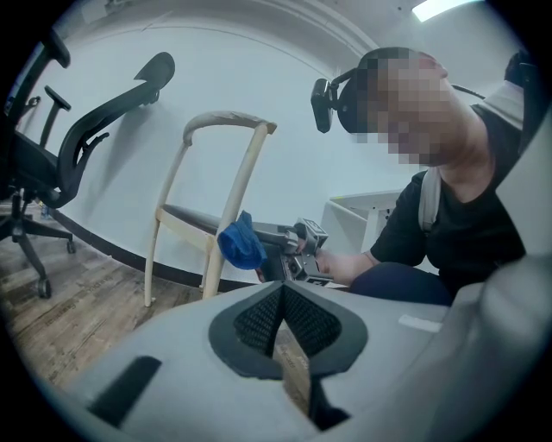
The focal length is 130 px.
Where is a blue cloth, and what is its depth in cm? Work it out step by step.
Pixel: (240, 246)
Endpoints: (231, 223), (250, 268)
Apparent size = √((250 - 231)² + (268 - 223)²) = 49 px
Physical size ≈ 8.2 cm
Depth = focal length · physical size / apparent size = 130 · 8.2 / 49 = 21.8 cm
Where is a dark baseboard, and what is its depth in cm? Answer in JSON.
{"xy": [177, 275], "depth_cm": 58.3}
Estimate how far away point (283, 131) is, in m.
0.797
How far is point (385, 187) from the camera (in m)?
1.265
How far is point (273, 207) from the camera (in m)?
0.785
